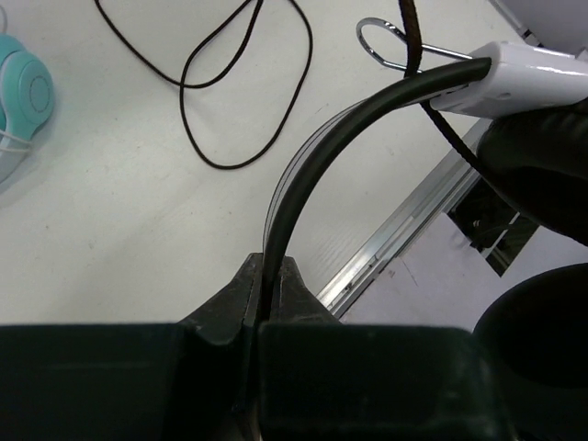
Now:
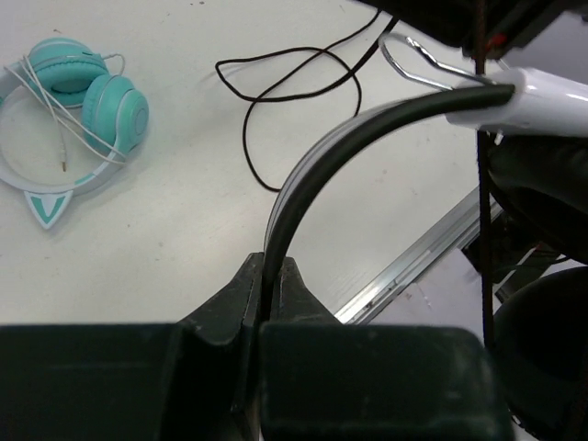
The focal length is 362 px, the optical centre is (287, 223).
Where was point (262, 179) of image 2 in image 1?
[206, 155]
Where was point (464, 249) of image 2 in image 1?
[450, 212]
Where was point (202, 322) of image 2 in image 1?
on the gripper
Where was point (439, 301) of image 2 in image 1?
[426, 274]
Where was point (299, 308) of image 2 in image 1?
on the gripper
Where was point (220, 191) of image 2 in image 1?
[158, 173]
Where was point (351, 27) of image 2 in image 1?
out of view
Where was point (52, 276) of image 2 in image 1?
out of view
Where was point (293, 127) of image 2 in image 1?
[242, 84]
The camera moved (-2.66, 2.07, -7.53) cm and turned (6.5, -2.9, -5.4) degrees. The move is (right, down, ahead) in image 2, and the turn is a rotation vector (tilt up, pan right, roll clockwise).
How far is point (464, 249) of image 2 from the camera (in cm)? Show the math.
Match in image 1: (450, 212)
Lens distortion: small
Without the rotation = (450, 212) rotated by (-6.5, 2.9, 5.4) degrees = (472, 270)
Parallax in y = 270 - 249 = 21 px
Pixels from centre = 270 - 223 = 47 px
Depth = (focal length × move down - pixels from centre × move ahead) / parallax = (362 × 2.07 - 47 × (-7.53)) / 21 = (749.34 - (-353.91)) / 21 = 1103.25 / 21 = 52.5 cm
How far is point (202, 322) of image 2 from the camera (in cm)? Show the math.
Match in image 1: it moves with the camera, so can't triangulate
Estimated depth ≈ 8.0 cm
